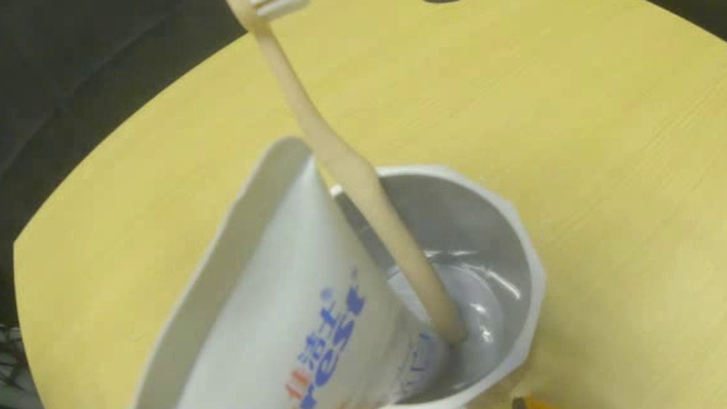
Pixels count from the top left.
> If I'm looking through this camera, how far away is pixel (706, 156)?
Close to 22.0 cm.
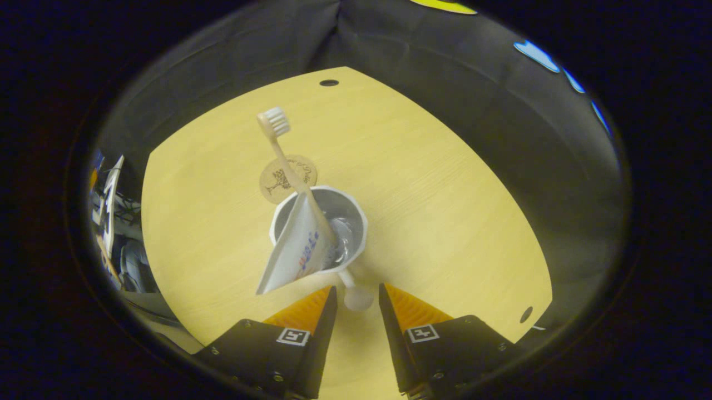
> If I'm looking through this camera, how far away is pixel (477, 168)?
Close to 33.0 cm.
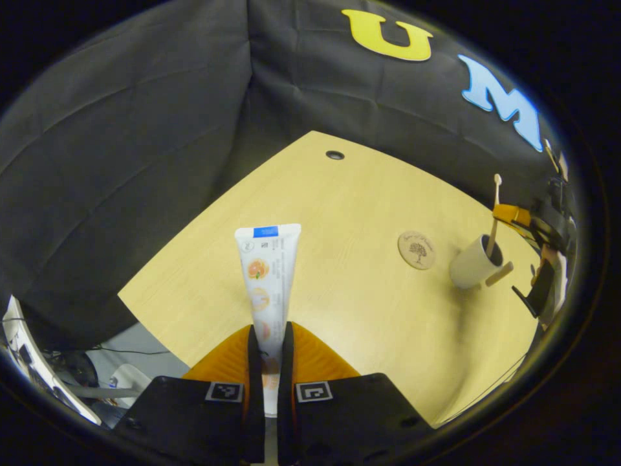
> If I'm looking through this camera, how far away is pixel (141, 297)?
Close to 25.9 cm.
